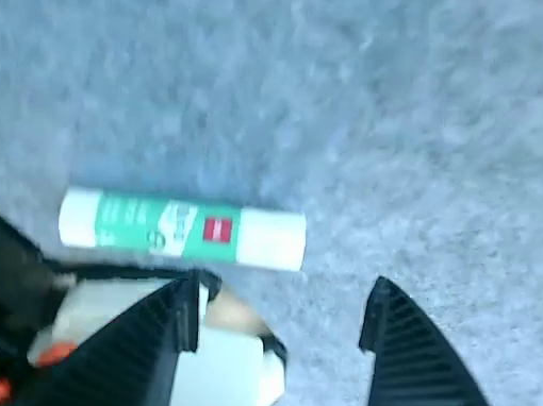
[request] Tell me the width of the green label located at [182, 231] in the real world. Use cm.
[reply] approximately 1.8 cm
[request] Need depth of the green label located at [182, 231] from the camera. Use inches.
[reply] approximately 6.3 in
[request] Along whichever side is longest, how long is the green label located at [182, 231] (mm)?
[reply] approximately 49 mm
